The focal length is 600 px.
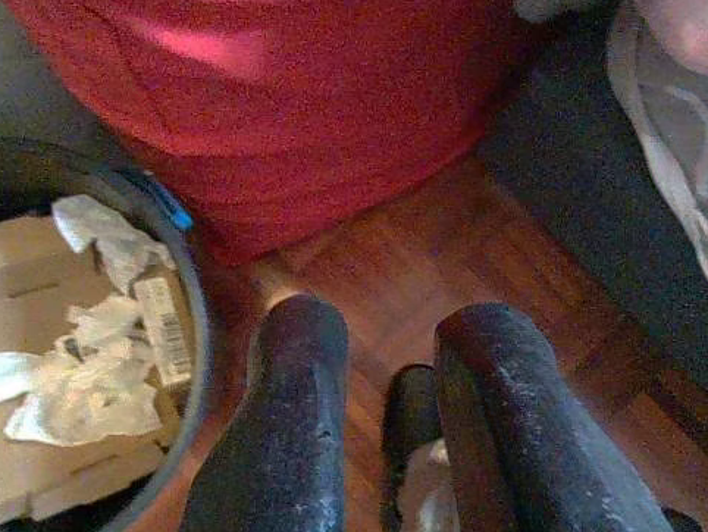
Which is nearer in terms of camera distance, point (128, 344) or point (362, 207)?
point (128, 344)

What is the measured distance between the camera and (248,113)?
0.362 meters

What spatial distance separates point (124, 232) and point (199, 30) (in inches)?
9.22

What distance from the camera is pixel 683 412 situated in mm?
652

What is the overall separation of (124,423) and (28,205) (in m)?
0.201

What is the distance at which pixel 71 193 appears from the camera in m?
0.464

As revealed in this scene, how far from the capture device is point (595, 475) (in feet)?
0.195

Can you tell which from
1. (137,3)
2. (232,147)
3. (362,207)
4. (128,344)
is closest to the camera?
(137,3)

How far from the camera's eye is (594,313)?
662 mm

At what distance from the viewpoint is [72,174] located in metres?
0.440

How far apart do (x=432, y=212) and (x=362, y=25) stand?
357 mm

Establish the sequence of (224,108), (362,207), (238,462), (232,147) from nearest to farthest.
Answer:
(238,462)
(224,108)
(232,147)
(362,207)

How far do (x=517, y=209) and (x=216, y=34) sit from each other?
0.462 meters

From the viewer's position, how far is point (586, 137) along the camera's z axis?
0.462 meters

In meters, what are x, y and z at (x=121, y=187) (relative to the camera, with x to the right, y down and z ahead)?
(-0.166, -0.056, 0.419)

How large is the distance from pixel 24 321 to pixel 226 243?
19.4 centimetres

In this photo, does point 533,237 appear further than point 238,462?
Yes

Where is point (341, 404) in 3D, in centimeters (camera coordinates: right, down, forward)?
(-0.2, 1.8, 7.6)

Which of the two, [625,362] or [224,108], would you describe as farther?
[625,362]

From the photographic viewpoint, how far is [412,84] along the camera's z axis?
423 mm

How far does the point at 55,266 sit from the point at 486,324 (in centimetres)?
47.3

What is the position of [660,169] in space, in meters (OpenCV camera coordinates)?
(0.214, -0.067, 0.418)

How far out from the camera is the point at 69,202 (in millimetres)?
453
